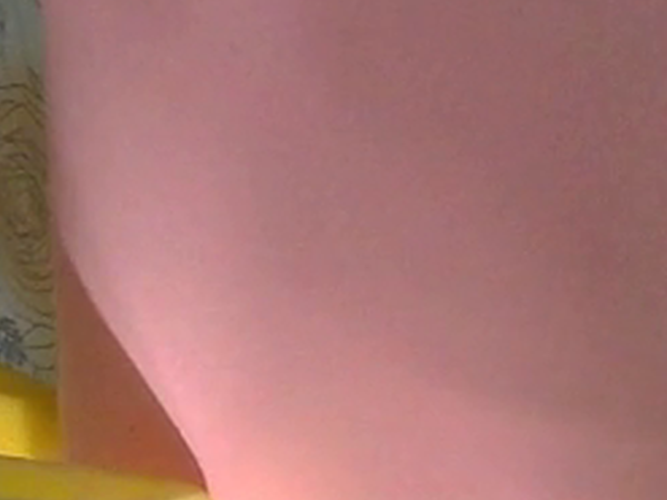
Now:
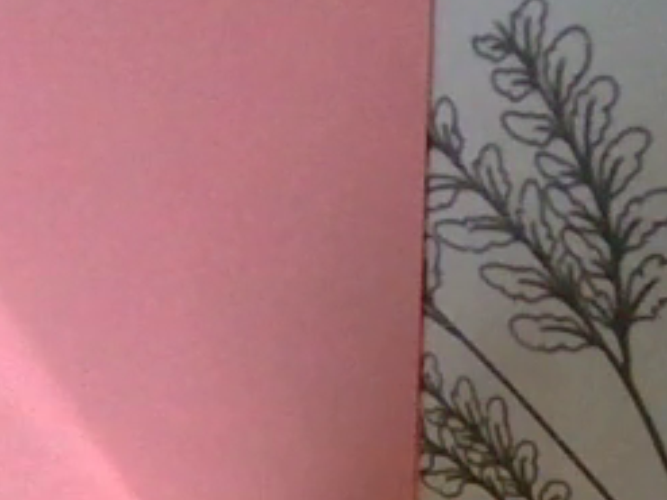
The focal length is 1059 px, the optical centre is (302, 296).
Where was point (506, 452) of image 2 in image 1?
out of view
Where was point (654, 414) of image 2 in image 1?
out of view
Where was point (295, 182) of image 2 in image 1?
[594, 253]
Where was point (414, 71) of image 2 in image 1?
out of view
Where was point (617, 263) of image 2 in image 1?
out of view
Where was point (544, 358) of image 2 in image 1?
out of view
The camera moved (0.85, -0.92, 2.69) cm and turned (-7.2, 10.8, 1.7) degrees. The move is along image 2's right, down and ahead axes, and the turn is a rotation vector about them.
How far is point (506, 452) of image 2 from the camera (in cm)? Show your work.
In image 1: out of view, so can't triangulate
Depth by eye: about 7.1 cm
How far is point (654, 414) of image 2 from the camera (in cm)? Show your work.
In image 1: out of view, so can't triangulate
Depth by eye: about 6.4 cm
